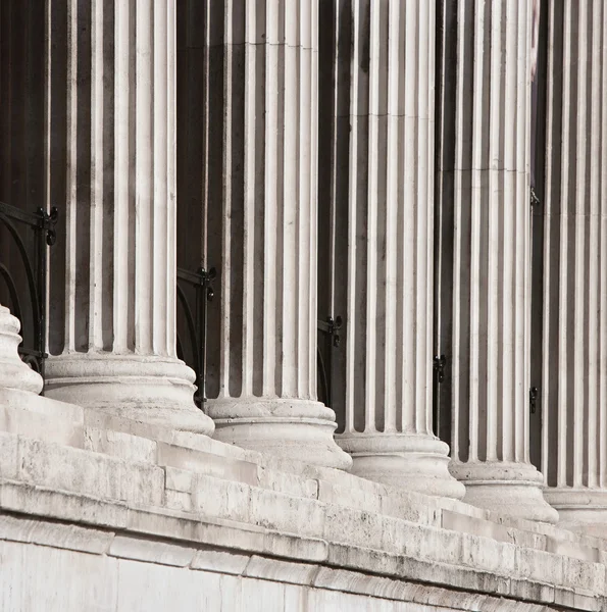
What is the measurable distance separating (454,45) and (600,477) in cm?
1146

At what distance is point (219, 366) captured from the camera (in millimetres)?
28547

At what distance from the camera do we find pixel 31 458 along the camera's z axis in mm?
17484

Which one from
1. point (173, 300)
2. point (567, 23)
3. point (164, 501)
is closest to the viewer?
point (164, 501)

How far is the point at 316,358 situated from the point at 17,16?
7838 millimetres

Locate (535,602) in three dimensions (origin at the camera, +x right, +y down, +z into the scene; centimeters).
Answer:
(404, 517, 3406)

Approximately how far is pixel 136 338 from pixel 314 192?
651 cm

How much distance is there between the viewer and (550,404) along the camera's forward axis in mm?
46375

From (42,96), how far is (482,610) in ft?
40.4

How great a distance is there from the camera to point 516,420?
39312 mm

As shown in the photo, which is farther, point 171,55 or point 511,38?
point 511,38

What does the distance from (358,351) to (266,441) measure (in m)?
5.81

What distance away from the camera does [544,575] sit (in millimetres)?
34750

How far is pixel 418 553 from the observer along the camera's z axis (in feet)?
94.0

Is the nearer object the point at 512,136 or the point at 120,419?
the point at 120,419

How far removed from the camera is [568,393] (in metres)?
46.2

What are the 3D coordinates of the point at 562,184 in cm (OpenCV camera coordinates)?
(628, -296, 4731)

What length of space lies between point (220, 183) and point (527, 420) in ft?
44.9

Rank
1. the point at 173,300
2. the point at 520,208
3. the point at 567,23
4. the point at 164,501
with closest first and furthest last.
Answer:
the point at 164,501 < the point at 173,300 < the point at 520,208 < the point at 567,23

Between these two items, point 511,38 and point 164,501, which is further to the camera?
point 511,38

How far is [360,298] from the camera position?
33625 millimetres

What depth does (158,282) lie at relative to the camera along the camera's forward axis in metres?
24.5

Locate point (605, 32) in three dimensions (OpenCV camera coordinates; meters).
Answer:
(7.40, -6.71, 47.78)
